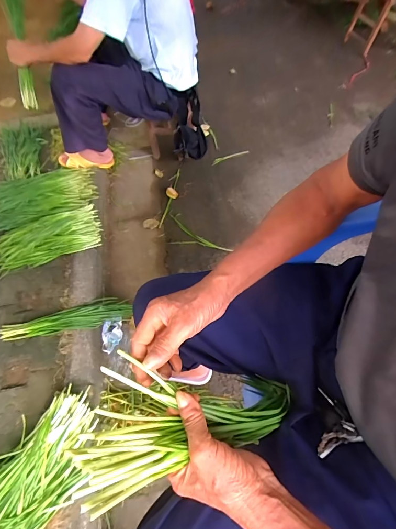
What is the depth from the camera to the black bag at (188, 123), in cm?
124.3
